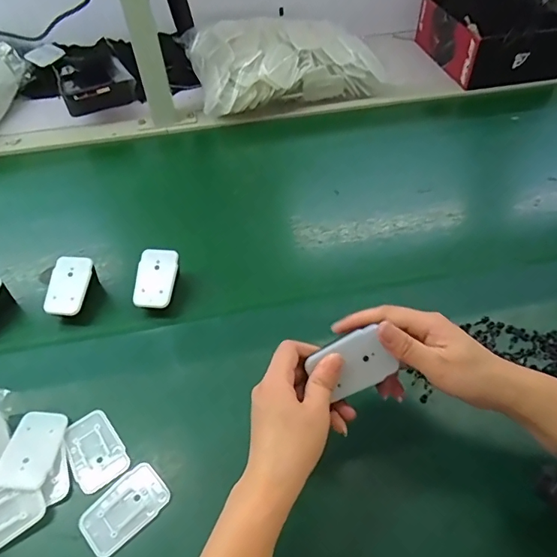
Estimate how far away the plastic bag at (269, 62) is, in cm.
79.5
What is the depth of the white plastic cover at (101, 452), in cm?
41.5
